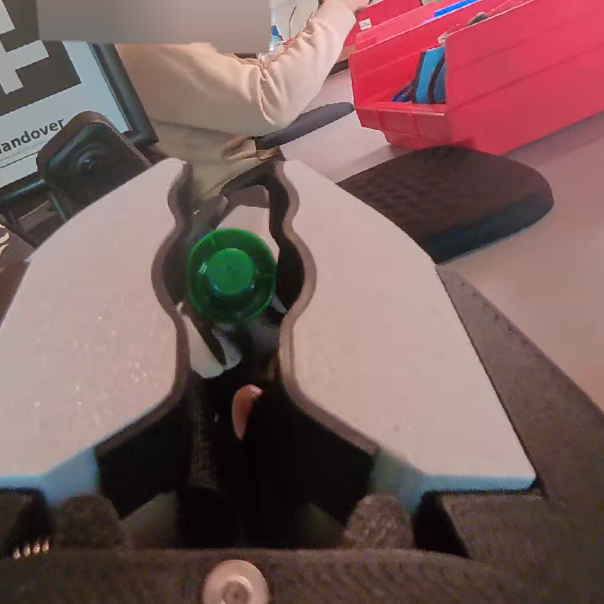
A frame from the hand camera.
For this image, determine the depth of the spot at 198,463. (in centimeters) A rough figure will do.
22 centimeters
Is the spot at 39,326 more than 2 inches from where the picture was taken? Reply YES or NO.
YES
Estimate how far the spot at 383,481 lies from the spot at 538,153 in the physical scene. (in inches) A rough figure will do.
16 inches
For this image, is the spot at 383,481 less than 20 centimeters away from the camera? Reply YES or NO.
YES
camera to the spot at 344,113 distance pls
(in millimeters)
987 millimeters
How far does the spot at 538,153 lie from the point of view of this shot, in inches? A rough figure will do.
17 inches
